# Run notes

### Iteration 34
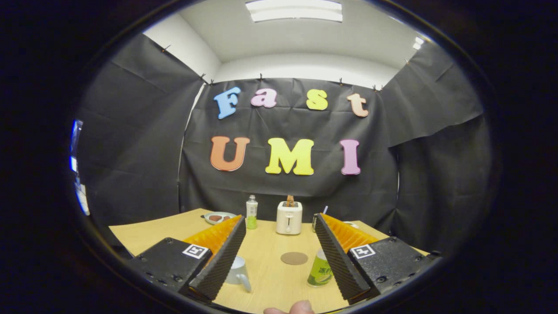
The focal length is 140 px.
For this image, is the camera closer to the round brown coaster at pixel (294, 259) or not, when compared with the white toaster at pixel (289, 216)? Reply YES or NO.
YES

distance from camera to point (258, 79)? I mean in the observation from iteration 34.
117.6 centimetres


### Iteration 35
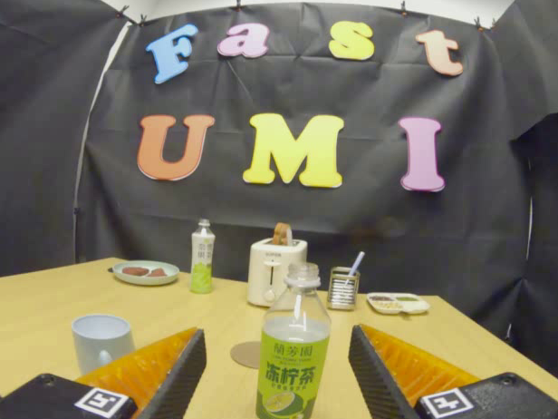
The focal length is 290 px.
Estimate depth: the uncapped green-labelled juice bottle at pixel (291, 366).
19.3 centimetres

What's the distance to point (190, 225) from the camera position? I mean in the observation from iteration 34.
52.7 centimetres


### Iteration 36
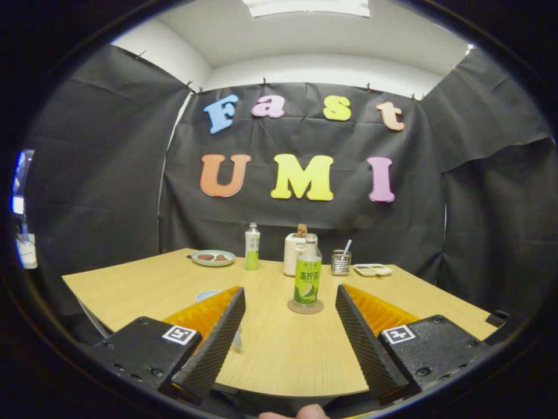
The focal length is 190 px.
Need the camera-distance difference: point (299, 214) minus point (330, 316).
61.1 centimetres

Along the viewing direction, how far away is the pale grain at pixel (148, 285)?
42.2 centimetres

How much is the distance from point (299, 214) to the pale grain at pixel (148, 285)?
79.3 centimetres

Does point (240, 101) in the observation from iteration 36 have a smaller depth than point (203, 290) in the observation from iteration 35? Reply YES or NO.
NO

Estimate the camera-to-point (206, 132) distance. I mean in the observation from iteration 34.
105.5 centimetres

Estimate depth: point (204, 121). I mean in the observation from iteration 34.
107.6 centimetres

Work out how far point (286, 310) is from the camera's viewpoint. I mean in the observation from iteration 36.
40.3 centimetres

